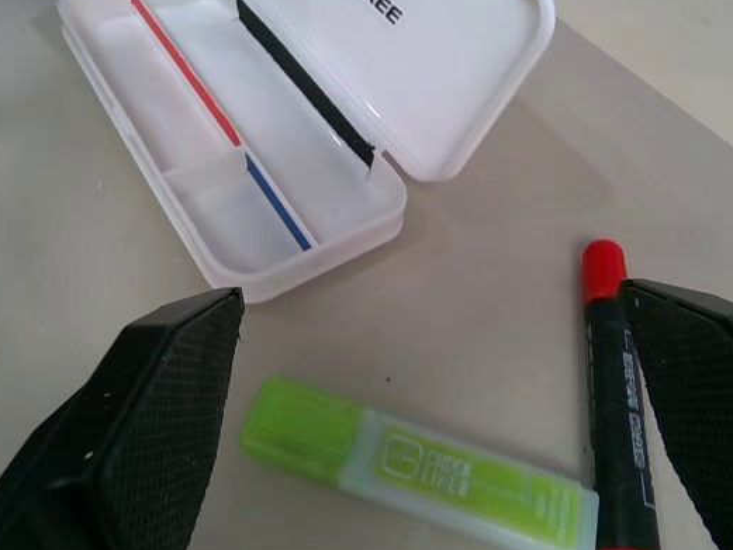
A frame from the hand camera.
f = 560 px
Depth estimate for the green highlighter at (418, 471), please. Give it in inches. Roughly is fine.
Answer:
The camera is 7 in from the green highlighter at (418, 471).
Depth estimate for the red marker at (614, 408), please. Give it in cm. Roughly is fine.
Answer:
The red marker at (614, 408) sits about 20 cm away.
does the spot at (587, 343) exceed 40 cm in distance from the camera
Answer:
no
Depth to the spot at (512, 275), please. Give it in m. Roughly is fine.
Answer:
Around 0.23 m.
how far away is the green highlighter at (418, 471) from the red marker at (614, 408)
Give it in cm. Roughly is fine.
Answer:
Somewhere around 7 cm.
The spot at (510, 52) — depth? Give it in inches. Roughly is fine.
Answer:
About 8 in from the camera.
